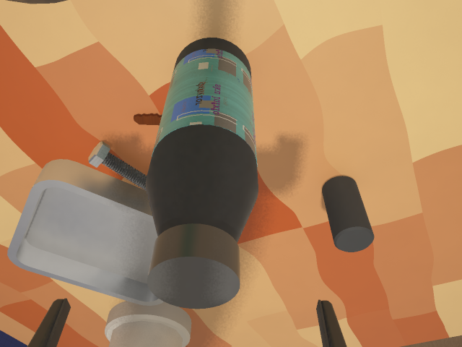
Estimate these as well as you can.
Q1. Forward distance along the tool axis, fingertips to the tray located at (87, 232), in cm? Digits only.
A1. 14.8

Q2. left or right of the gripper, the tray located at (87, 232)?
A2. left

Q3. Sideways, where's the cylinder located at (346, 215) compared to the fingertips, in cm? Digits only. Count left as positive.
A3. -8.7

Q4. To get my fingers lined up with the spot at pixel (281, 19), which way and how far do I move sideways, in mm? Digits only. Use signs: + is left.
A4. -39

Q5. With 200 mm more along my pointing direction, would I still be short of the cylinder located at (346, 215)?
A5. No

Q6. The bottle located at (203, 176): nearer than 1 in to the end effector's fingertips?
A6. No

